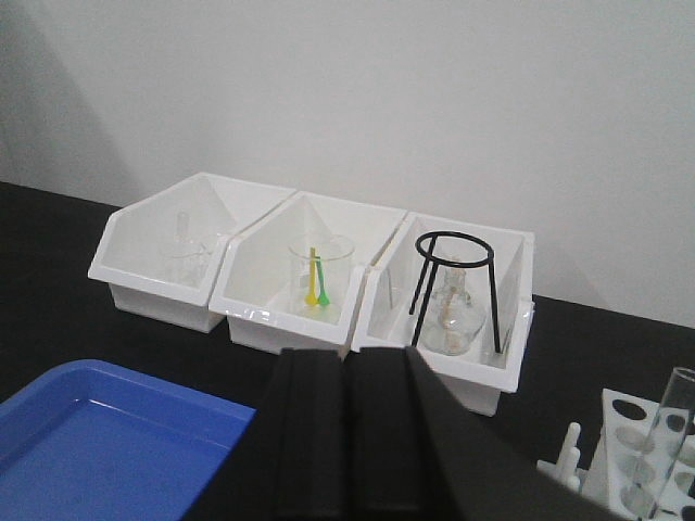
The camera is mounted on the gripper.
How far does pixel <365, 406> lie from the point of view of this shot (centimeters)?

9.5 centimeters.

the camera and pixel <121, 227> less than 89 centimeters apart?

Yes.

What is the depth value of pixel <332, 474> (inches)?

3.0 inches.

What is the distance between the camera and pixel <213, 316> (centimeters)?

61.9 centimeters.

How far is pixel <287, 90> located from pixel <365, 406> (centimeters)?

72.2 centimeters.

